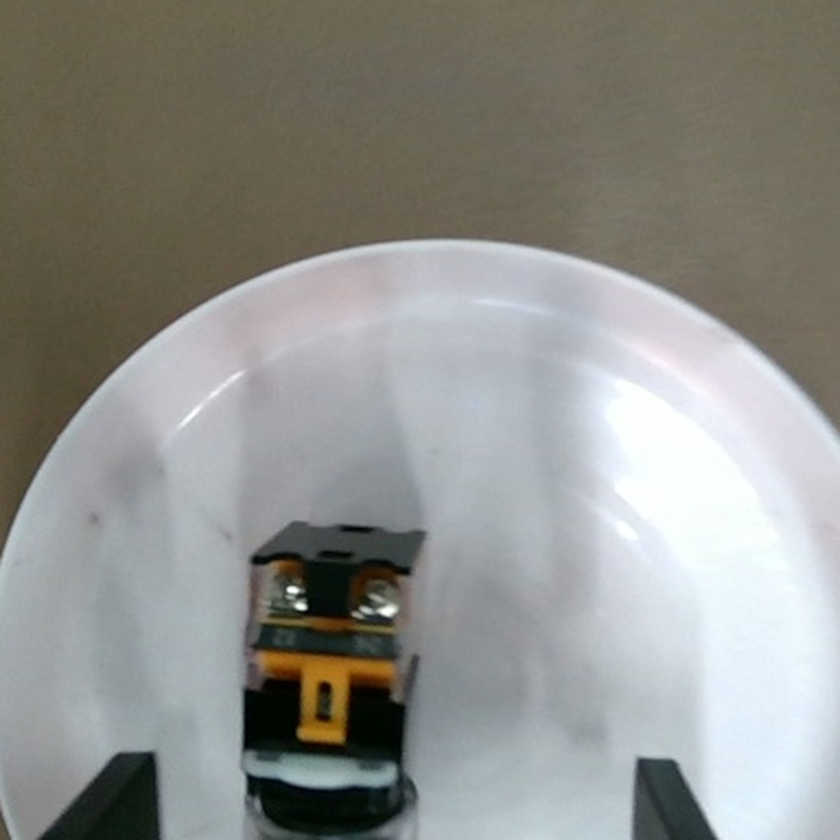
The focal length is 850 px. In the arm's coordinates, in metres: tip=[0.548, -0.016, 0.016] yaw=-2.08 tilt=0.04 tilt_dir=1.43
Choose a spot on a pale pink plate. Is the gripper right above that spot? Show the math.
Pale pink plate: pixel (677, 493)
Going straight down, the gripper lands at: (404, 781)
Offset right in the image ≈ 0.056 m
Offset up in the image ≈ 0.054 m
Image right, in the arm's axes = (cos(yaw), sin(yaw)) = (cos(-2.08), sin(-2.08)) = (-0.487, -0.873)
Image up, in the arm's axes = (-sin(yaw), cos(yaw)) = (0.873, -0.487)
Move = offset right × image right + offset up × image up = 0.056 × (-0.487, -0.873) + 0.054 × (0.873, -0.487) = (0.020, -0.075) m
Goal = tip + move = (0.548, -0.016) + (0.020, -0.075) = (0.568, -0.091) m
Distance to move = √(0.020² + (-0.075)²) = 0.078 m
Lined up (within 0.02 m)? 0.078 ≥ 0.02, so no
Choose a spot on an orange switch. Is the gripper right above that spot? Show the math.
Orange switch: pixel (331, 679)
Going straight down, the gripper lands at: (404, 781)
Offset right in the image ≈ -0.012 m
Offset up in the image ≈ 0.027 m
Image right, in the arm's axes = (cos(yaw), sin(yaw)) = (cos(-2.08), sin(-2.08)) = (-0.487, -0.873)
Image up, in the arm's axes = (-sin(yaw), cos(yaw)) = (0.873, -0.487)
Move = offset right × image right + offset up × image up = -0.012 × (-0.487, -0.873) + 0.027 × (0.873, -0.487) = (0.029, -0.003) m
Goal = tip + move = (0.548, -0.016) + (0.029, -0.003) = (0.577, -0.019) m
Distance to move = √(0.029² + (-0.003)²) = 0.029 m
Lined up (within 0.02 m)? 0.029 ≥ 0.02, so no
